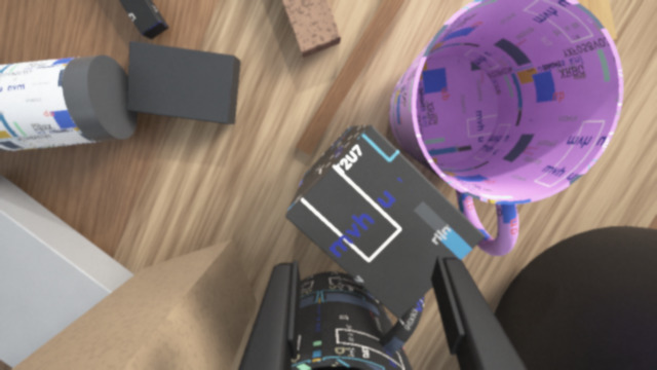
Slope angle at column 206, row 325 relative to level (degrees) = 90 degrees
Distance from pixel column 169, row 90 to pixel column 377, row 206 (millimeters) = 177 mm
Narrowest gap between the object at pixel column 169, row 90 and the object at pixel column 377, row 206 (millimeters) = 63 mm
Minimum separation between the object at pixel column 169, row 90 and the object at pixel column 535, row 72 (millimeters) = 109 mm
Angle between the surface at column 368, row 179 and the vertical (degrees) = 90 degrees
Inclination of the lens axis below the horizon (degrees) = 81 degrees
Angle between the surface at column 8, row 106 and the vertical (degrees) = 86 degrees
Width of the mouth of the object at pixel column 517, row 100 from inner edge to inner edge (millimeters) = 93 mm
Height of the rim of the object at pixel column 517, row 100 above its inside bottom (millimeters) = 100 mm
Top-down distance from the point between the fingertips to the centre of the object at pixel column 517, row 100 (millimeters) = 95 mm
